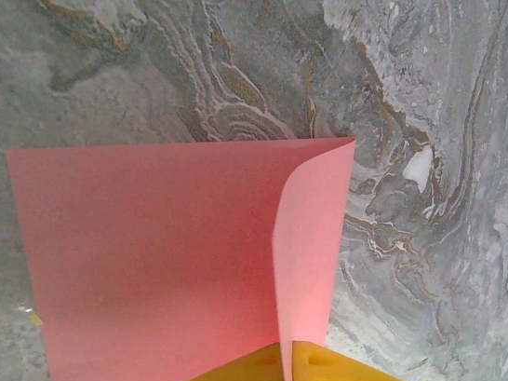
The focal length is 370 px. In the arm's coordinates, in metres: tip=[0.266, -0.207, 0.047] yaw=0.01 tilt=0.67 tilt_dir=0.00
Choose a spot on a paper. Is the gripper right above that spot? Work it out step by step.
Paper: at (177, 255)
Spot straight below the gripper: (236, 310)
Offset right in the picture ≈ -0.014 m
Offset up in the picture ≈ 0.023 m
Picture right, in the arm's axes = (cos(yaw), sin(yaw)) = (cos(0.01), sin(0.01)) = (1.000, 0.010)
Picture up, in the arm's axes = (-sin(yaw), cos(yaw)) = (-0.010, 1.000)
Move = offset right · picture right + offset up · picture up = -0.014 · (1.000, 0.010) + 0.023 · (-0.010, 1.000) = (-0.014, 0.023) m
Target = tip + move = (0.266, -0.207) + (-0.014, 0.023) = (0.252, -0.184) m
Distance to move = √((-0.014)² + 0.023²) = 0.027 m
Lined up (within 0.02 m)? 0.027 ≥ 0.02, so no
